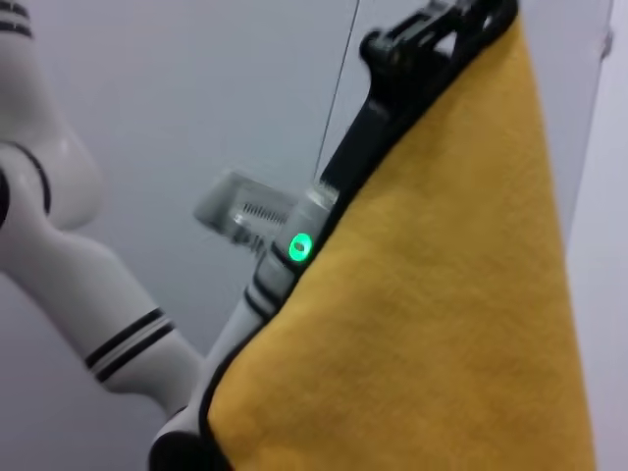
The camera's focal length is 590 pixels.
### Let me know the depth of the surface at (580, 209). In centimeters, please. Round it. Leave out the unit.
93

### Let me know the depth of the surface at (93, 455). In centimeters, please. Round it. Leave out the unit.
69

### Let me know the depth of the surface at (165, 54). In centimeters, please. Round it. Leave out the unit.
75

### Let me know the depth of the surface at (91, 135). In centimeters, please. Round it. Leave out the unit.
72

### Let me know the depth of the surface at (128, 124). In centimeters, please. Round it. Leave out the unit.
73

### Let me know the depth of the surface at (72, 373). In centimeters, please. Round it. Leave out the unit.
70

